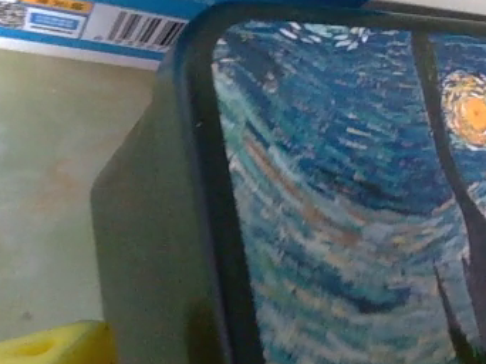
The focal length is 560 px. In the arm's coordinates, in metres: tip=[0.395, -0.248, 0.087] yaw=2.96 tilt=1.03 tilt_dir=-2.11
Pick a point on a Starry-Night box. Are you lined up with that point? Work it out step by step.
Starry-Night box: pixel (417, 226)
Where the gripper would land, going straight down: (309, 315)
Gap right in the image ≈ 0.010 m
Gap up in the image ≈ 0.013 m
Image right, in the arm's axes = (cos(yaw), sin(yaw)) = (cos(2.96), sin(2.96)) = (-0.984, 0.181)
Image up, in the arm's axes = (-sin(yaw), cos(yaw)) = (-0.181, -0.984)
Move = gap right × image right + gap up × image up = 0.010 × (-0.984, 0.181) + 0.013 × (-0.181, -0.984) = (-0.012, -0.011) m
Goal = tip + move = (0.395, -0.248) + (-0.012, -0.011) = (0.383, -0.259) m
Distance to move = √((-0.012)² + (-0.011)²) = 0.016 m
Lined up (within 0.02 m)? 0.016 < 0.02, so yes
